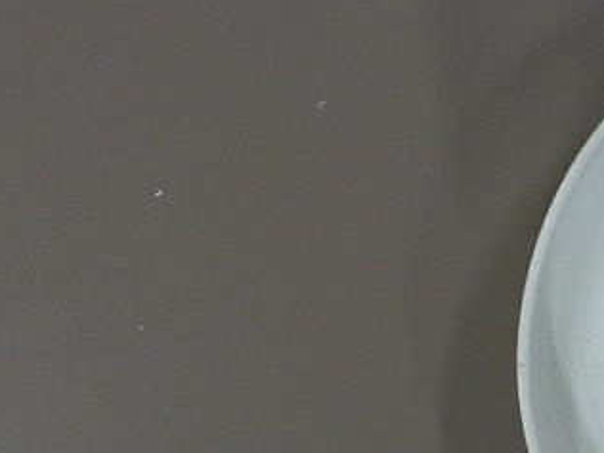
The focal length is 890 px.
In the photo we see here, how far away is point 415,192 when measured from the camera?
0.786ft

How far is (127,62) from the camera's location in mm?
232

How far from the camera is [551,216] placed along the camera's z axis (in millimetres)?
241

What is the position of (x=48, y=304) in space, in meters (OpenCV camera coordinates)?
(-0.066, 0.020, 0.236)

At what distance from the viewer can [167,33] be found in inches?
9.14

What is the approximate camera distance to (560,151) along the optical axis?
0.795ft

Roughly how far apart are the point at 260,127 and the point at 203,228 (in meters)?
0.031

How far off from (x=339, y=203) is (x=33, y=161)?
0.079 m

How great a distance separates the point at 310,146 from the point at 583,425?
0.111 meters

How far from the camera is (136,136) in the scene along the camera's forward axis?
23.4 centimetres

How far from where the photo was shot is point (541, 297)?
243mm

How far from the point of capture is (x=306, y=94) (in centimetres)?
23.5

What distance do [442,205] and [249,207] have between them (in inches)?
2.06

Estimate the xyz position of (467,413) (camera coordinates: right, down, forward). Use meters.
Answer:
(0.046, 0.052, 0.246)

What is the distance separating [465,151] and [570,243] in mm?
39

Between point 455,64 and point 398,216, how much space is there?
4.4cm

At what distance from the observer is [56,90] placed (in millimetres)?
232

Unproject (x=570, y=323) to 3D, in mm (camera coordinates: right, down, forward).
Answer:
(76, 27, 246)
